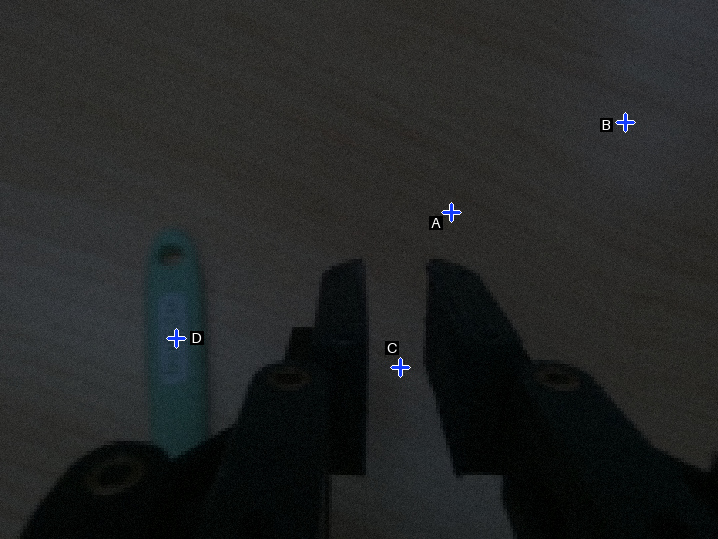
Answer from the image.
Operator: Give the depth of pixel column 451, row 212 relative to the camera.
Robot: Pixel column 451, row 212 lies at roughly 6.3 inches from the camera.
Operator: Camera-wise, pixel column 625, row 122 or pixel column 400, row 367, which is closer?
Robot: Comparing pixel column 625, row 122 with pixel column 400, row 367, the nearer to the camera is pixel column 400, row 367.
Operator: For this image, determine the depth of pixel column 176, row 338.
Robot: Pixel column 176, row 338 lies at roughly 4.9 inches from the camera.
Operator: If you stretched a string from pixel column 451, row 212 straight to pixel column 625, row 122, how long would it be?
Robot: From pixel column 451, row 212 to pixel column 625, row 122 it is 3.4 inches.
